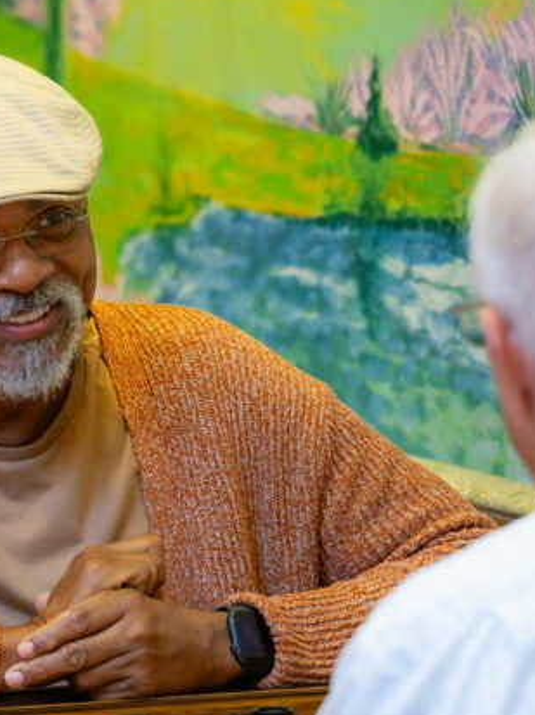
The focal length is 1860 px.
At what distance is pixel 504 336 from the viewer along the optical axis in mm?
1519

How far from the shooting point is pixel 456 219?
3.98 metres

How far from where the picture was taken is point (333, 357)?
4.45 meters

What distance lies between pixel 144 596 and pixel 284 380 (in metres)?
0.69

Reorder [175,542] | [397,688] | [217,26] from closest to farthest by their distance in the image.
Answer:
[397,688]
[175,542]
[217,26]

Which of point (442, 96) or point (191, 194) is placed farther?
point (191, 194)

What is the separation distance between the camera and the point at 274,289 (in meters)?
4.69

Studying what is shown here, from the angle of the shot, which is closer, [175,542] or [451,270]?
[175,542]

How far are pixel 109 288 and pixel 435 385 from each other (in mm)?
1445

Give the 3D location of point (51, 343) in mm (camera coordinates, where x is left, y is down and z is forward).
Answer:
(350, -22, 3007)

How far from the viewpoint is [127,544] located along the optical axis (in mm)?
2865

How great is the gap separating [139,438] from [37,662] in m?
0.65

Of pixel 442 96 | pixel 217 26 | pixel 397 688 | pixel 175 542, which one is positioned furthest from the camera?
pixel 217 26

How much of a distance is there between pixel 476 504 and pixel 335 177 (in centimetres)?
92

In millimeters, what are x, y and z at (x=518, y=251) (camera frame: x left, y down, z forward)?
(-200, -84, 1487)

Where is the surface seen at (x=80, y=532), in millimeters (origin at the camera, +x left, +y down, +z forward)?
(315, 294, 3125)

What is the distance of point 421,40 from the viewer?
4046 millimetres

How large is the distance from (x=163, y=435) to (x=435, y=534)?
50cm

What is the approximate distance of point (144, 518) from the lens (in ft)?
10.4

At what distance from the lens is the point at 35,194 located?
2.92 meters

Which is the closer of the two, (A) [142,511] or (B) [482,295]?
(B) [482,295]

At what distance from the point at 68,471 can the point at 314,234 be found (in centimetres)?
152

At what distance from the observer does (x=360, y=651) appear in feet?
4.76
